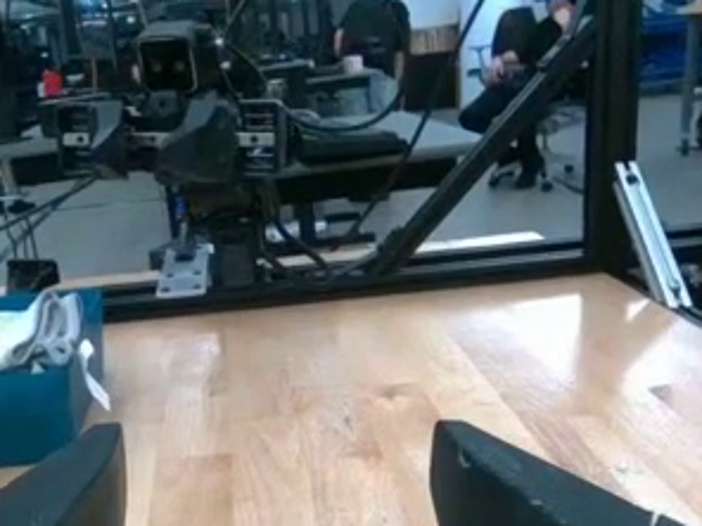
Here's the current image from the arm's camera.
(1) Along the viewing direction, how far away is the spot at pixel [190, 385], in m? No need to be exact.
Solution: 0.59 m
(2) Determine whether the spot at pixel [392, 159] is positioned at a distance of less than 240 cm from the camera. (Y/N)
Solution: Y
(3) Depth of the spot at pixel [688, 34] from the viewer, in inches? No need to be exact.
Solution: 204 in
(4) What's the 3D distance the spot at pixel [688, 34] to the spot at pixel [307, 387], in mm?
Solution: 5240 mm
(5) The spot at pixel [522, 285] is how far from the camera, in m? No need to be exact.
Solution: 0.78 m
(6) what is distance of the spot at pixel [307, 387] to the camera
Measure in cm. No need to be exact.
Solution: 58 cm
